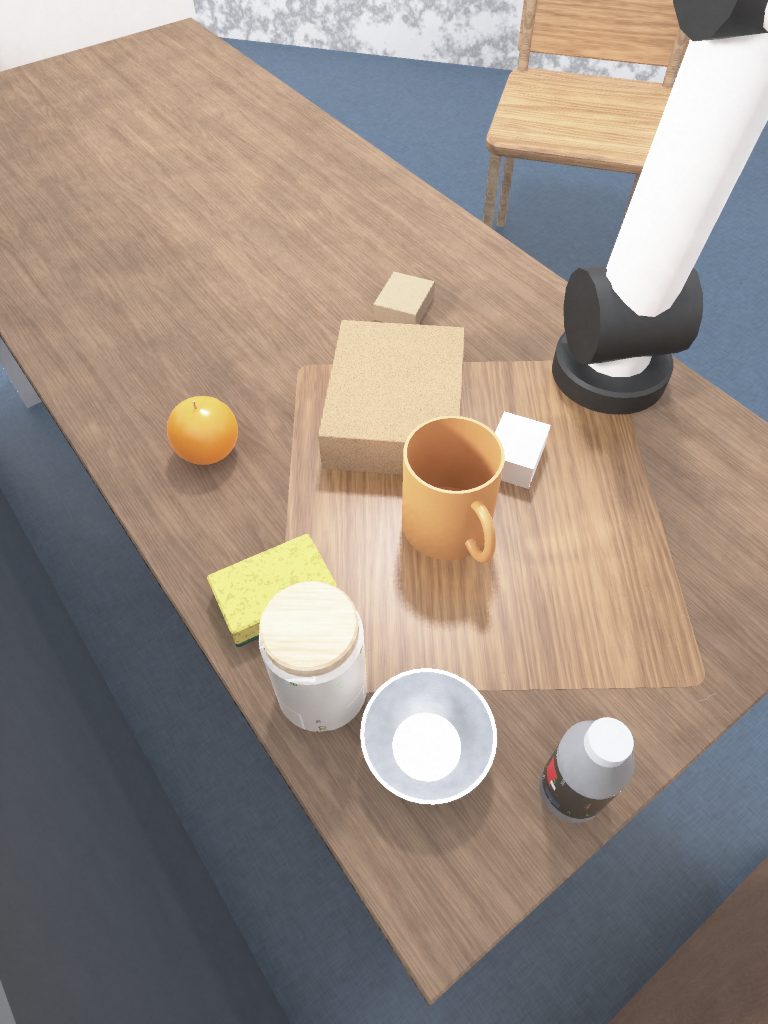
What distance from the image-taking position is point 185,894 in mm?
875

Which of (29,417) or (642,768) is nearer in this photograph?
(642,768)

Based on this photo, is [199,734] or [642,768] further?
[199,734]

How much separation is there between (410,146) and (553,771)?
2544 millimetres

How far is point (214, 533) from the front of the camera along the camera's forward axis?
732 mm

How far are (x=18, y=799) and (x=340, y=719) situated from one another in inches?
9.42

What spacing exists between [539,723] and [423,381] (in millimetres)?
374

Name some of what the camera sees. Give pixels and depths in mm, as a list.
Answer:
- box (387,391): 770 mm
- mug (451,467): 731 mm

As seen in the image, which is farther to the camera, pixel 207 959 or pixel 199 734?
pixel 199 734

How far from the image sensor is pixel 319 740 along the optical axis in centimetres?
60.9

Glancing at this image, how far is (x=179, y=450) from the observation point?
2.446ft

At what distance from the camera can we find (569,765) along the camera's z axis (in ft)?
1.652

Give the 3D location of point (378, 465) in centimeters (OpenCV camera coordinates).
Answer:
(-0.6, -5.0, 76.4)

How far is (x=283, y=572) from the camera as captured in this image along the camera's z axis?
667 millimetres

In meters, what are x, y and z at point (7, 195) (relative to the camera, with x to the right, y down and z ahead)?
(-0.576, -0.484, 1.094)

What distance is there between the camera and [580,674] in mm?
640

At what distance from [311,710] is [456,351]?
43.7 cm

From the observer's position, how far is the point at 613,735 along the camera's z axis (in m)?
0.482
